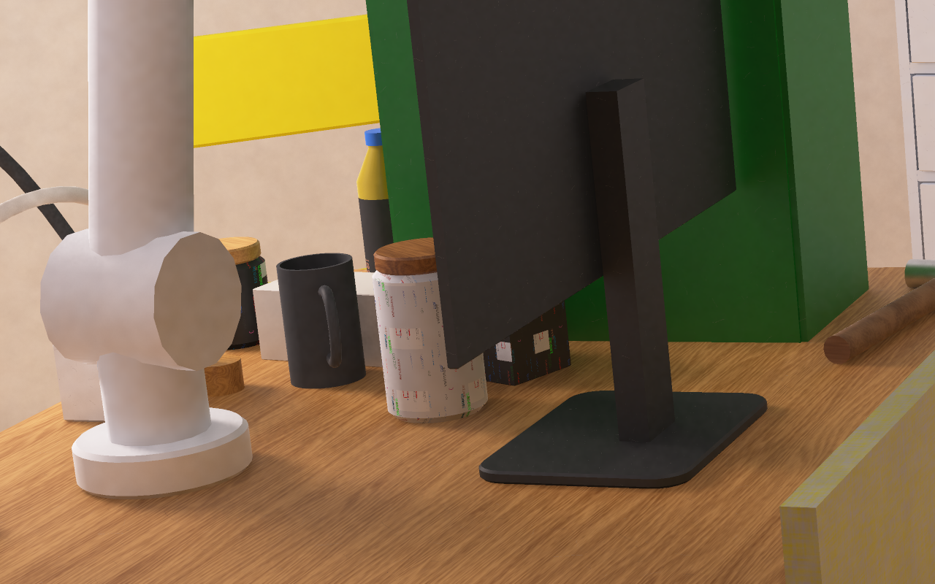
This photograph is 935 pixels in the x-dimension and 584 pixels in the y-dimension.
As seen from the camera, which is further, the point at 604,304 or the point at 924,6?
the point at 924,6

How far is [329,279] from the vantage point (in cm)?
223.9

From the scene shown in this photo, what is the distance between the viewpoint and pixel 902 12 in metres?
3.92

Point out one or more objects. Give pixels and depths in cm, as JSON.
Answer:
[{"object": "mug", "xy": [321, 320], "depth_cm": 224.4}, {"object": "jar", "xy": [419, 339], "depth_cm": 208.9}]

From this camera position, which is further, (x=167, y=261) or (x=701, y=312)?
(x=701, y=312)

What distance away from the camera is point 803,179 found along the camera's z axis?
2.23 m

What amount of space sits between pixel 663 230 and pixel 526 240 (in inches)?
10.51

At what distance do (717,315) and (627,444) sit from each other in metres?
0.34

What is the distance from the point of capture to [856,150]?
7.761 feet

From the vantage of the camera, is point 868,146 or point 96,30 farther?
point 868,146

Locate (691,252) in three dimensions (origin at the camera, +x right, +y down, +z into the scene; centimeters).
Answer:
(19.6, -3.5, 225.8)

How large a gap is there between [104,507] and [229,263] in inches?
8.40

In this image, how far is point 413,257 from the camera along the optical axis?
6.820 ft

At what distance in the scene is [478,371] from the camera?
6.944 ft

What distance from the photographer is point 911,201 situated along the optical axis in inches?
157.00

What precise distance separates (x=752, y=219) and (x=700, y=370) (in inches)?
5.71

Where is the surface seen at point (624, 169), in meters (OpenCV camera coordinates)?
(0.116, -0.091, 1.909)

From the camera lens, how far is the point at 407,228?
2.37 m
